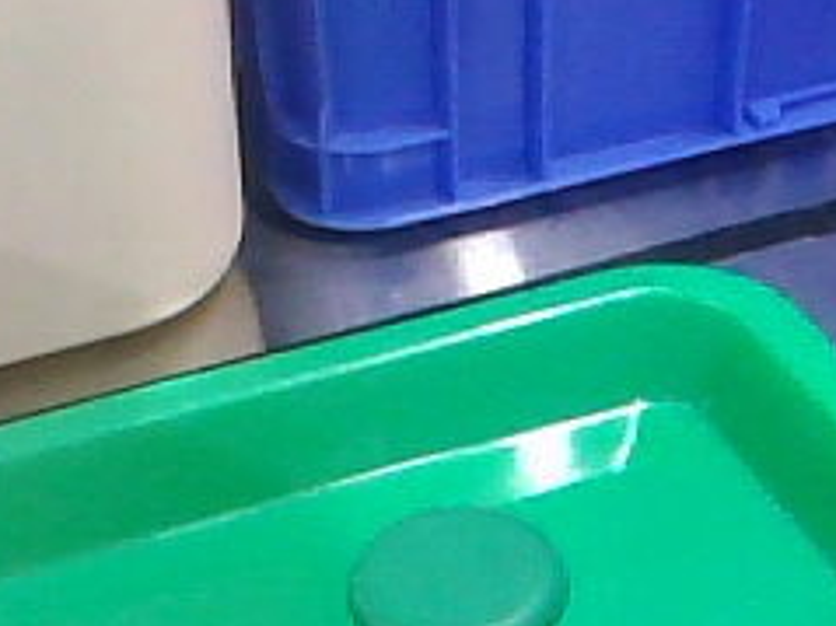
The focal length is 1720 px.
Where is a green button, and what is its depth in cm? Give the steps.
Pixel: (459, 589)
Edges: (351, 589), (568, 589)
Apparent size = 568 - 351 = 217 px
Actual size ≈ 3.7 cm
Distance = focal length · actual size / apparent size = 1720 · 3.7 / 217 = 29.3 cm
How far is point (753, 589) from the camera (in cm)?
39.8
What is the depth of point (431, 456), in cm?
44.5
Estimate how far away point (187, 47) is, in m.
0.454
